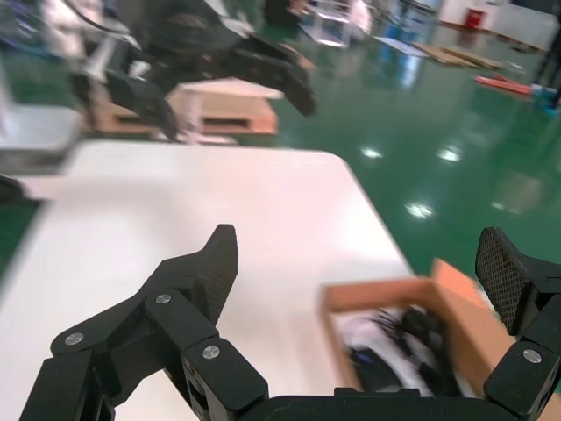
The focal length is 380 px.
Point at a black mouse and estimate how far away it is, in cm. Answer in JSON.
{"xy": [379, 379], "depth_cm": 47.7}
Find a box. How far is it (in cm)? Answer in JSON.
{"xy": [446, 293], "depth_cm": 55.0}
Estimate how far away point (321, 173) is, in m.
0.849
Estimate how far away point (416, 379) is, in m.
0.487
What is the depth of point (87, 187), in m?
0.710
